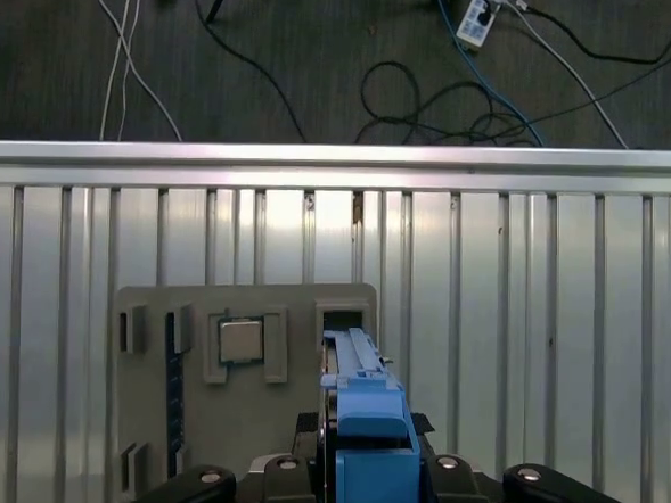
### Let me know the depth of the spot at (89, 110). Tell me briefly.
Depth: 48.3 inches.

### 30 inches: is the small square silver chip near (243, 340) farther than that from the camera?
No.

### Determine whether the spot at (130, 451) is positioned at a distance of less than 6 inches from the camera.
No.

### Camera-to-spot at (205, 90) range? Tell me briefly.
Close to 48.3 inches.

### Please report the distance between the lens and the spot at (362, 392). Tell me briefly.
Roughly 5.1 inches from the viewpoint.

